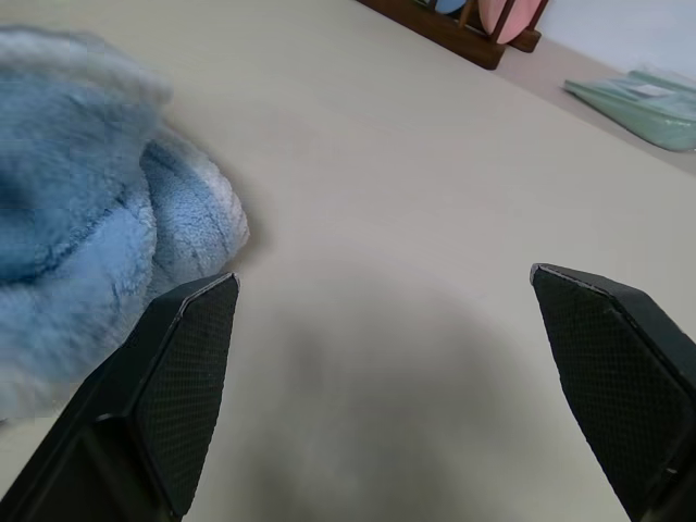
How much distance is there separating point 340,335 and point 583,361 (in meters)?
0.094

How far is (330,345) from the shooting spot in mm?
158

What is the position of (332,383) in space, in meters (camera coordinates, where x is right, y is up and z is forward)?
(-0.003, -0.043, 0.149)

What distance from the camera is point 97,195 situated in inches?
4.37

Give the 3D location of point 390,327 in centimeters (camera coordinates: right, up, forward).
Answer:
(1.9, -2.6, 16.9)

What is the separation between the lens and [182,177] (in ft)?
0.482

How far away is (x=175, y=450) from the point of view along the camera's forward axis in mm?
67

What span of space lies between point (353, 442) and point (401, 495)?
21 millimetres

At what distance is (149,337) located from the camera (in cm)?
6.8

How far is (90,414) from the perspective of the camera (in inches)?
2.22

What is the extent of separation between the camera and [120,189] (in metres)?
0.116

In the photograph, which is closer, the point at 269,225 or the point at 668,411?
the point at 668,411

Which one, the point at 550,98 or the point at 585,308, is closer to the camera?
the point at 585,308

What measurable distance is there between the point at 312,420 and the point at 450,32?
16.82 inches

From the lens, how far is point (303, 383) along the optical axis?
146 mm

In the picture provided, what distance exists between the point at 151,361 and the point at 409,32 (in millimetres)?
487

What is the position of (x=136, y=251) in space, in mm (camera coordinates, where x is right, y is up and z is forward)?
(-55, 2, 115)

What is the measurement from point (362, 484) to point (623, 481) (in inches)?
3.11

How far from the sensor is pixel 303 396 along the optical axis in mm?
143

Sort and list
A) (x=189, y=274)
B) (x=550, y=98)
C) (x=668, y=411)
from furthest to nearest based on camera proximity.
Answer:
(x=550, y=98)
(x=189, y=274)
(x=668, y=411)

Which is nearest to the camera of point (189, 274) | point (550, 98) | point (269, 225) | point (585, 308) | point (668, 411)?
point (668, 411)

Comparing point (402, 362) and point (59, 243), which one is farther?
point (402, 362)

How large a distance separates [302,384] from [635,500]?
9.9 cm
